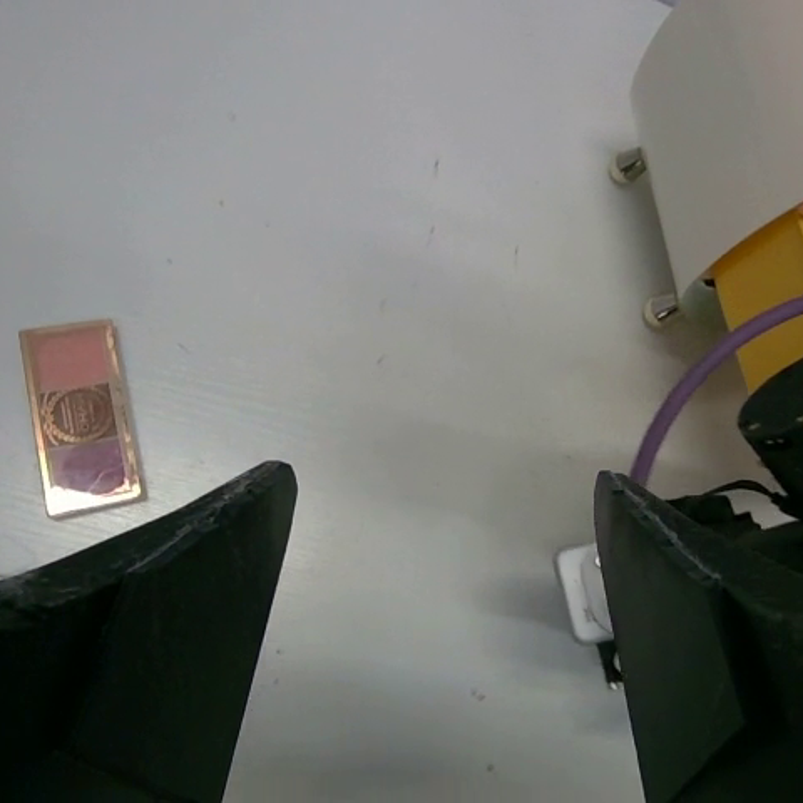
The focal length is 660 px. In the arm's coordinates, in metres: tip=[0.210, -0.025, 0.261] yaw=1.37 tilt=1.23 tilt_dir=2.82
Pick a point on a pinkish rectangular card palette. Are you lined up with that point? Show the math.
Pinkish rectangular card palette: pixel (79, 415)
Spot straight below the gripper: (313, 567)
Offset right in the image ≈ -0.133 m
Offset up in the image ≈ 0.075 m
Image right, in the arm's axes = (cos(yaw), sin(yaw)) = (cos(1.37), sin(1.37)) = (0.199, 0.980)
Image up, in the arm's axes = (-sin(yaw), cos(yaw)) = (-0.980, 0.199)
Move = offset right · image right + offset up · image up = -0.133 · (0.199, 0.980) + 0.075 · (-0.980, 0.199) = (-0.100, -0.115) m
New position = tip + move = (0.210, -0.025) + (-0.100, -0.115) = (0.110, -0.140) m
Distance to move = √((-0.100)² + (-0.115)²) = 0.152 m
Lined up (within 0.02 m)? 0.152 ≥ 0.02, so no
